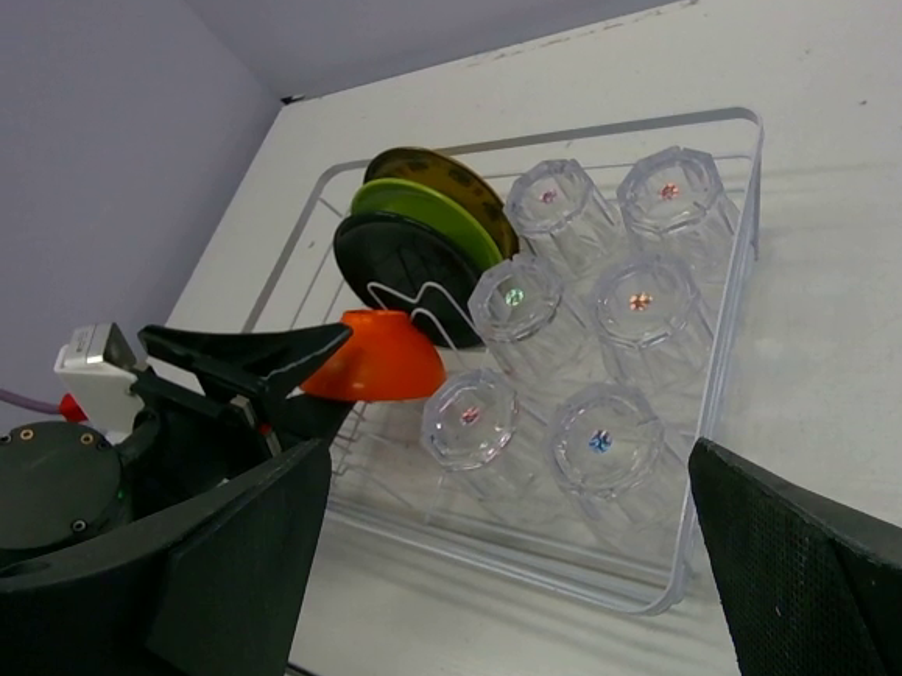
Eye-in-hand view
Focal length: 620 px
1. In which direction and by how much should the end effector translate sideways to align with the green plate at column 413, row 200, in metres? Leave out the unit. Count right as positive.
-0.072
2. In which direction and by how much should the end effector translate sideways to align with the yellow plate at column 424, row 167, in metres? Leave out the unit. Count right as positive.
-0.065
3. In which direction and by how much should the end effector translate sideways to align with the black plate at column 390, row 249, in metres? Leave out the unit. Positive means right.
-0.093
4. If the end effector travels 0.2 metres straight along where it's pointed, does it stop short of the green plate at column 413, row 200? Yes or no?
Yes.
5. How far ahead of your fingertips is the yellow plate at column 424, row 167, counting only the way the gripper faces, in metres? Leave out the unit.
0.327
